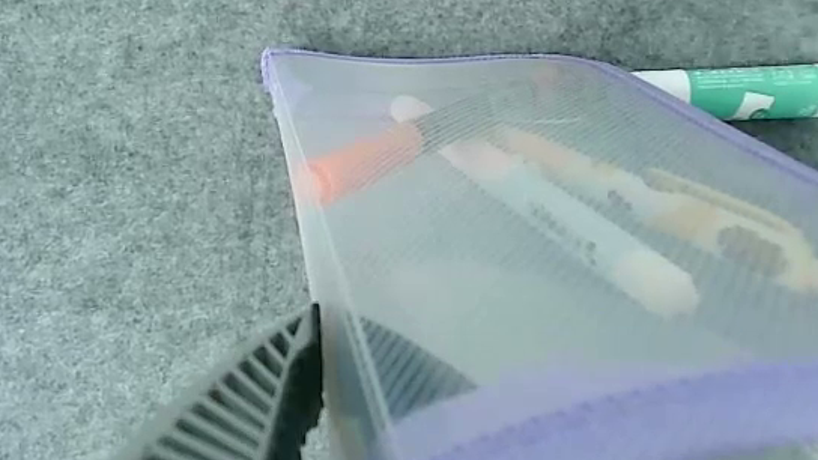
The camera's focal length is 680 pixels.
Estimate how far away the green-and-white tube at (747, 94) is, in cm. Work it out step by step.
Actual size ~ 1.9 cm
Edges: (746, 67), (748, 118)
Apparent size = sqrt((748 - 746)**2 + (118 - 67)**2) = 51 px
Depth = focal length * actual size / apparent size = 680 * 1.9 / 51 = 25.3 cm
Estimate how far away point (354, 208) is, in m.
0.164
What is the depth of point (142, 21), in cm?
28.1
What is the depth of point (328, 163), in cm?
18.5
